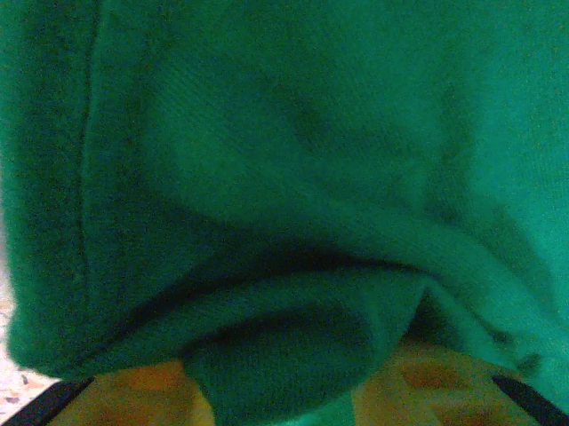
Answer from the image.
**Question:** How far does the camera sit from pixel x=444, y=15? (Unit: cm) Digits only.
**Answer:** 6.0

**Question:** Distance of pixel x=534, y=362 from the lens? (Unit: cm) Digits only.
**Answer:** 9.9

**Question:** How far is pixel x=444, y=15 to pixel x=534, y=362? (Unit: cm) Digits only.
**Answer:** 9.8

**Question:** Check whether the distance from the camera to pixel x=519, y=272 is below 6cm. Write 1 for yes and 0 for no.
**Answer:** 0

